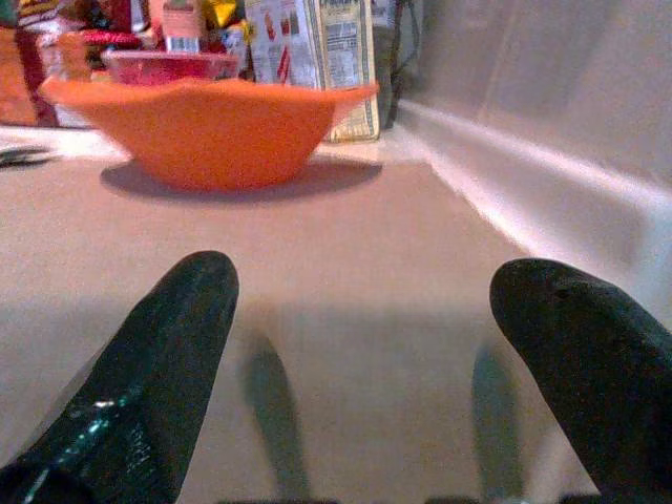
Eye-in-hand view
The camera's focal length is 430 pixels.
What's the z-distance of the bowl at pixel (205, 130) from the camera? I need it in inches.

Approx. 7.7 inches.

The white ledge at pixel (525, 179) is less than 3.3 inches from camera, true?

No.

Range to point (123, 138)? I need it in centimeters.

Approx. 20.9 centimeters.

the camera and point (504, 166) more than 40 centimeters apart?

No.

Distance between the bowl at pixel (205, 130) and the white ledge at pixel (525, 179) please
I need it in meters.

Approx. 0.148 meters.

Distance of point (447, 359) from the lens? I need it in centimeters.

Approx. 13.2 centimeters.

